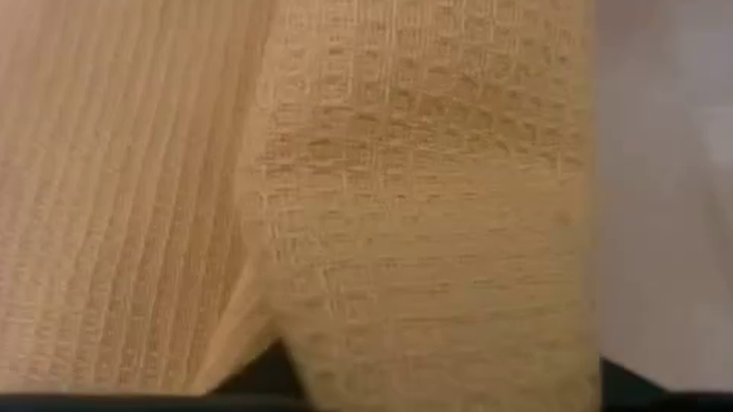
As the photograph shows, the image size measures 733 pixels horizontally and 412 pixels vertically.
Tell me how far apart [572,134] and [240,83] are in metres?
0.073

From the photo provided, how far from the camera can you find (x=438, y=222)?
0.227ft

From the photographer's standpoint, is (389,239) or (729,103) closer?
(389,239)

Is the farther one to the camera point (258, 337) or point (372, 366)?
point (258, 337)

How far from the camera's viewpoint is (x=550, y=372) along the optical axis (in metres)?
0.064

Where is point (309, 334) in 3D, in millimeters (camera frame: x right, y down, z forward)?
(-8, 17, 67)

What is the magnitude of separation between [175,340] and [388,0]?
0.075m

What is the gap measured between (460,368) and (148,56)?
96 mm

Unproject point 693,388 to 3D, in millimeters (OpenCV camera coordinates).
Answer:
(70, 39, 107)

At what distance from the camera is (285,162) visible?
0.072 meters

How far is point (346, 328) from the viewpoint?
2.59 inches

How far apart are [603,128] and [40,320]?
0.438 ft

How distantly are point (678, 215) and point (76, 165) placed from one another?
139 millimetres

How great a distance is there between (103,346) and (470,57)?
8.7cm

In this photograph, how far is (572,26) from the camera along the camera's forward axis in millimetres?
78

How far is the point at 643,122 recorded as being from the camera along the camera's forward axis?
0.127 m

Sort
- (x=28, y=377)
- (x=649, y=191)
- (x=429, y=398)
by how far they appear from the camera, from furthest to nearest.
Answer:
(x=649, y=191) → (x=28, y=377) → (x=429, y=398)

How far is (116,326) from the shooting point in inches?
3.85

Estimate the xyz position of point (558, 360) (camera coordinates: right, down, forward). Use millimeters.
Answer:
(25, 20, 66)

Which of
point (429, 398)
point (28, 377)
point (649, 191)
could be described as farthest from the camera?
point (649, 191)

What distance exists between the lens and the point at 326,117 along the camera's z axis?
72 millimetres

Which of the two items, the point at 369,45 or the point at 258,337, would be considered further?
the point at 258,337

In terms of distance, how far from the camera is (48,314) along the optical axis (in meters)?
0.097
